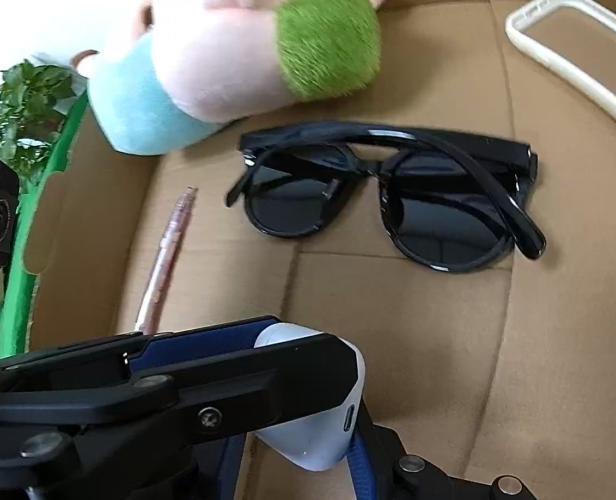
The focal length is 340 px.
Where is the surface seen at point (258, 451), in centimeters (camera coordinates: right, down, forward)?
(-2.0, 8.3, 12.0)

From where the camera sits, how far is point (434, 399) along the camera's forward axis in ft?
0.30

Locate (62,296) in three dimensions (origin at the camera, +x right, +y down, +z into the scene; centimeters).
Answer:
(-17.6, 2.6, 19.4)

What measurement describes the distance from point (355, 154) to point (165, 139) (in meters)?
0.10

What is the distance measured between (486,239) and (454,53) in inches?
3.66

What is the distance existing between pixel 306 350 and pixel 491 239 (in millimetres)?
66

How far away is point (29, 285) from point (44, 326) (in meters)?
0.77

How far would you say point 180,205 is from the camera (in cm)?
19.4

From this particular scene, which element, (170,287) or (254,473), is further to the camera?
(170,287)

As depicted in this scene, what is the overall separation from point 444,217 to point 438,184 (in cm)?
1.3

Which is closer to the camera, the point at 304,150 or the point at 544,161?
the point at 544,161

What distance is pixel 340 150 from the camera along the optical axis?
0.430 ft

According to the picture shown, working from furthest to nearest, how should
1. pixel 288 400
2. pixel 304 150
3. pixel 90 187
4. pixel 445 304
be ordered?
1. pixel 90 187
2. pixel 304 150
3. pixel 445 304
4. pixel 288 400

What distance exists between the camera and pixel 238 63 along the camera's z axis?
0.342ft

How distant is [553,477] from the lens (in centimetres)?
6.2

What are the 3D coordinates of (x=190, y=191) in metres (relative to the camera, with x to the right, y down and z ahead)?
(-0.071, -0.038, 0.194)

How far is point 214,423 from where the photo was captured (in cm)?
5.9

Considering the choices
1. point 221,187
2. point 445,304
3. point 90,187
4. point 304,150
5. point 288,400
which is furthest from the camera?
point 90,187

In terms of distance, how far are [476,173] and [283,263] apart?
0.08 meters

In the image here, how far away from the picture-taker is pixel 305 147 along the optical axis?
13.6cm

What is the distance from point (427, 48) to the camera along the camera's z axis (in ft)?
0.43

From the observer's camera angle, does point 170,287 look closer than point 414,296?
No

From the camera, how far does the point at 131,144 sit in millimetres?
166
